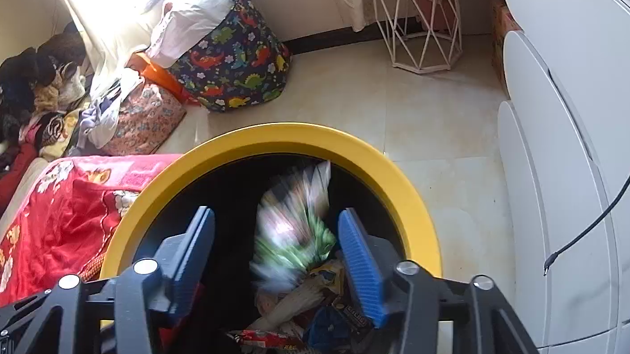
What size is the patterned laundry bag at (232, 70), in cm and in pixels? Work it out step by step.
Real size ≈ 49.6 cm
Endpoints: (204, 106), (268, 26)
Apparent size = √((268 - 204)² + (106 - 26)²) = 102 px
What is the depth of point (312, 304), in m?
0.29
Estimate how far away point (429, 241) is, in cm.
13.4
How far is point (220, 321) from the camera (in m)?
0.30
